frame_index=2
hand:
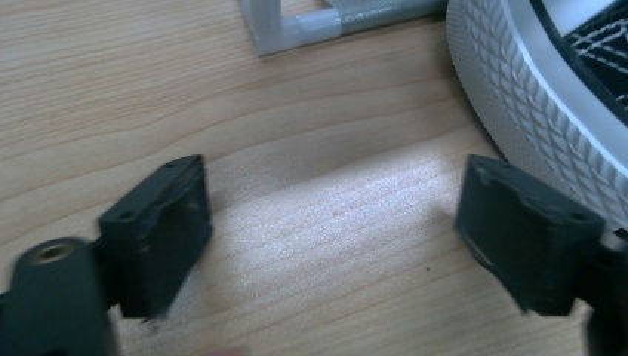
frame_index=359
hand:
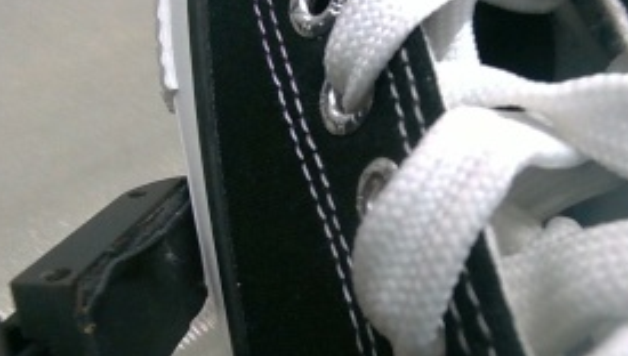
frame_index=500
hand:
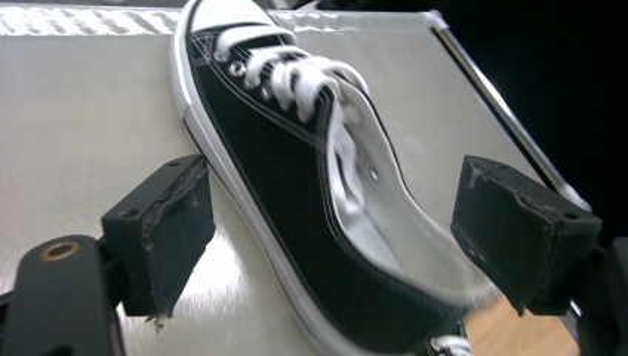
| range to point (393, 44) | 57.2 cm |
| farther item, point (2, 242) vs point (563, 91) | point (563, 91) |
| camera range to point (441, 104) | 54.4 cm |
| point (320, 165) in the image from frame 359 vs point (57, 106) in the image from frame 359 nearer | point (320, 165) in the image from frame 359 |
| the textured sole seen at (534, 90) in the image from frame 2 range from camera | 8.9 cm |
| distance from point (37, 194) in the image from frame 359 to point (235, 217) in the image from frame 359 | 33.8 cm |
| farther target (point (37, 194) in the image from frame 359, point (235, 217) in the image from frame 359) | point (37, 194) in the image from frame 359 |
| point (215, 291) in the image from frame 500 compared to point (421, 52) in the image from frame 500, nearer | point (215, 291) in the image from frame 500 |
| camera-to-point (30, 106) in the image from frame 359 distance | 39.9 cm |
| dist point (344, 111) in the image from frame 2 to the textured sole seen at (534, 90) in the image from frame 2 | 5.9 cm |
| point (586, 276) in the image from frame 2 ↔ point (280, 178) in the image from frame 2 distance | 8.0 cm |
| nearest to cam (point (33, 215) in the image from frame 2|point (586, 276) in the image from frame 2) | point (586, 276) in the image from frame 2 |
